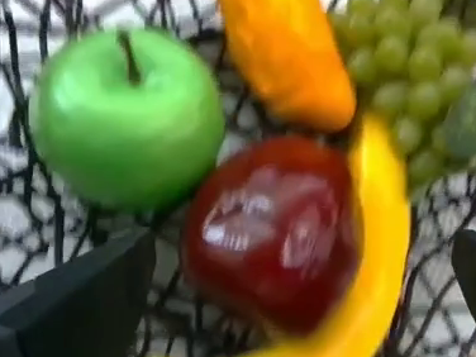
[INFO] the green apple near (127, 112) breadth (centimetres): 7.5
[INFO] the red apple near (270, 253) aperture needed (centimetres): 7.2
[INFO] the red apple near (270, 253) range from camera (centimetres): 15.4
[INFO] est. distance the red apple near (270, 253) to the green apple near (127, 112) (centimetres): 7.4
